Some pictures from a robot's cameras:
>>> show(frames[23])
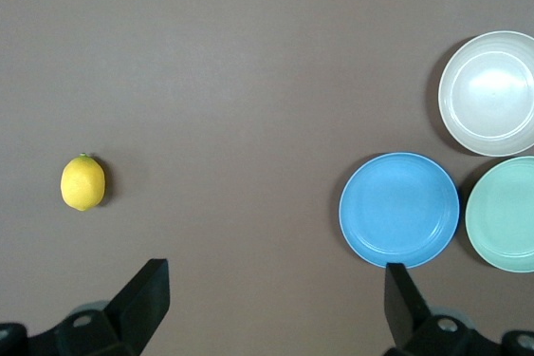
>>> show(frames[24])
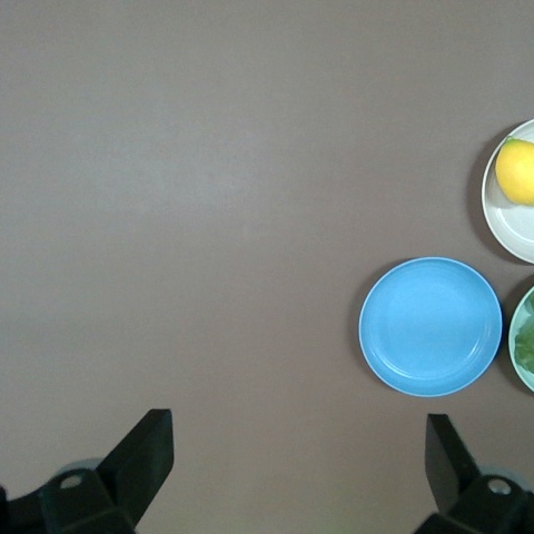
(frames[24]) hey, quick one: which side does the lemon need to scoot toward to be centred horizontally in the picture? left
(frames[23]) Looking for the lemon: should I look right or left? left
